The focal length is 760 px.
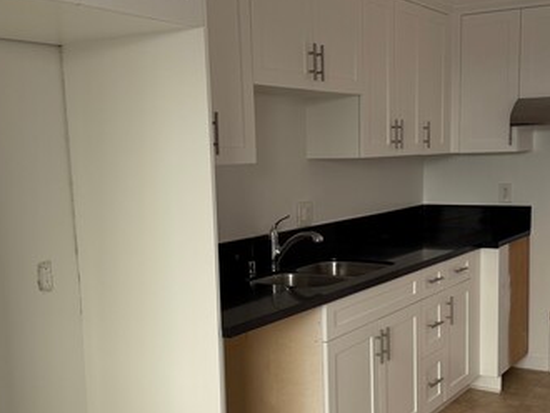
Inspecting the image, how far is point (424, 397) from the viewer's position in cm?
365

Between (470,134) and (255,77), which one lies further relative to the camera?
(470,134)

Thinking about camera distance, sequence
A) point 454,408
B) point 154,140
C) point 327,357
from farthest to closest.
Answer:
point 454,408 > point 327,357 > point 154,140

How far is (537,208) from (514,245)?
0.41 metres

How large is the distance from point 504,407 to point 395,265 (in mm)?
1245

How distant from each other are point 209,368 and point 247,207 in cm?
125

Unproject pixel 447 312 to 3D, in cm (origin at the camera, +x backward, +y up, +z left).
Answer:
(-383, -54, -88)

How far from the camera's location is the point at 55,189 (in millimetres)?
2535

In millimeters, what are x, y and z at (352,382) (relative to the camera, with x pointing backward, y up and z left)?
(-3030, -711, -314)

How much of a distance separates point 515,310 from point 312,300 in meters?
2.15

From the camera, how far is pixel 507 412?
4.00 metres

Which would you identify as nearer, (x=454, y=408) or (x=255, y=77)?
(x=255, y=77)

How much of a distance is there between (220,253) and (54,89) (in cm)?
104

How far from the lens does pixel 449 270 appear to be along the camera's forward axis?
383 cm

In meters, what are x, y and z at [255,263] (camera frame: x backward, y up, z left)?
(-3.47, -0.26, 0.09)

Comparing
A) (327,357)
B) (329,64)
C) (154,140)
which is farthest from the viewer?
(329,64)

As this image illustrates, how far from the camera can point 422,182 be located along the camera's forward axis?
5.05 m

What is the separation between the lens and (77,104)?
254 cm

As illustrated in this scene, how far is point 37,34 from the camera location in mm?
2338

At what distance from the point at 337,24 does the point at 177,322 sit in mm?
1689

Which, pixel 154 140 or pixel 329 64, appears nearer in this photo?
pixel 154 140

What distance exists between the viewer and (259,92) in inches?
135

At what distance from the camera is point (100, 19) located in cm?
210
